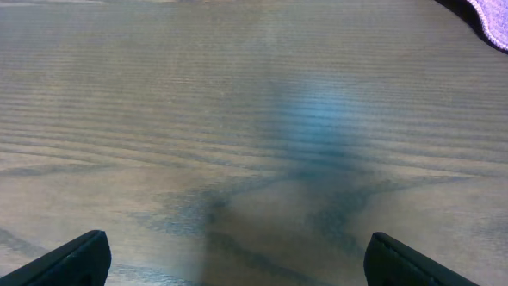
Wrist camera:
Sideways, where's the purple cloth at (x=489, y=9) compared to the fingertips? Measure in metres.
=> My estimate is 0.219 metres to the right.
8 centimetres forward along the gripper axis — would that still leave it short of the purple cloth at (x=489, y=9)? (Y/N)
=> Y
